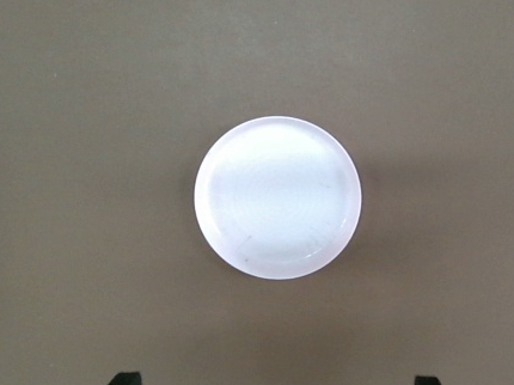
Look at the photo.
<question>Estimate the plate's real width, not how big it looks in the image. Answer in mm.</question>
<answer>185 mm.</answer>
